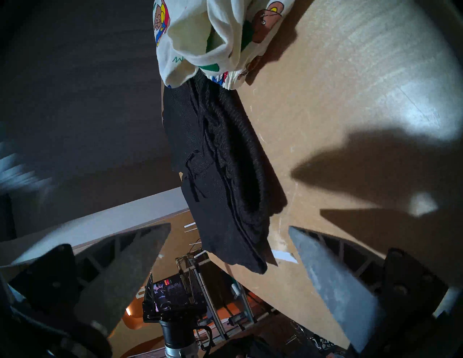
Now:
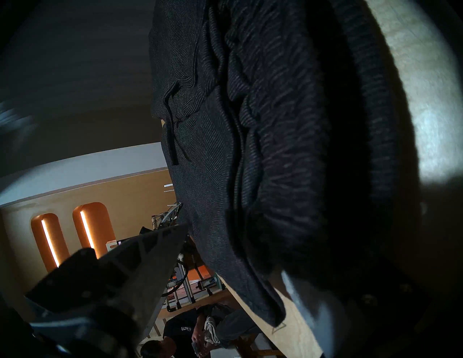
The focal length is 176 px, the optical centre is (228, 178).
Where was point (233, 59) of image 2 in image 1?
[218, 151]
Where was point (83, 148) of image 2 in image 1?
[105, 202]
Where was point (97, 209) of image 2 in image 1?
hidden
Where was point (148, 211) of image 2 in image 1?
[172, 255]
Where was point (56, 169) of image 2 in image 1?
[85, 223]
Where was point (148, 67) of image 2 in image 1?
[157, 125]
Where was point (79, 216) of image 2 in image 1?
hidden
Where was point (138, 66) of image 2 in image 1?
[149, 126]
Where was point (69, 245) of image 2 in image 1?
hidden
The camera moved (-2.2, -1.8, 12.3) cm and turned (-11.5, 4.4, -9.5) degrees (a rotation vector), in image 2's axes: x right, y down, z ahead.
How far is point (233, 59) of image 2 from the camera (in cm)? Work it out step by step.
Match in image 1: (218, 151)
Lens distortion: too large to triangulate
Depth ~ 8.4 cm
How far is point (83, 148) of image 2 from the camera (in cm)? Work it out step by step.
Match in image 1: (105, 202)
Lens distortion: too large to triangulate
Depth ~ 178.0 cm
